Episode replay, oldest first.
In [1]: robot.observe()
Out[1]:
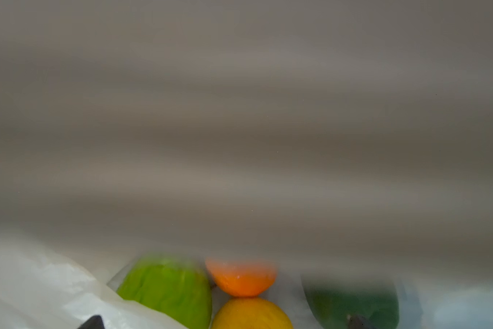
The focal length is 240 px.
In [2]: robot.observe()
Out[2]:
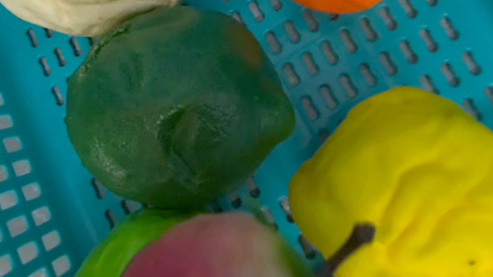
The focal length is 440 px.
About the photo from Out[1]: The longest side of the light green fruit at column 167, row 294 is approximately 7.9cm.
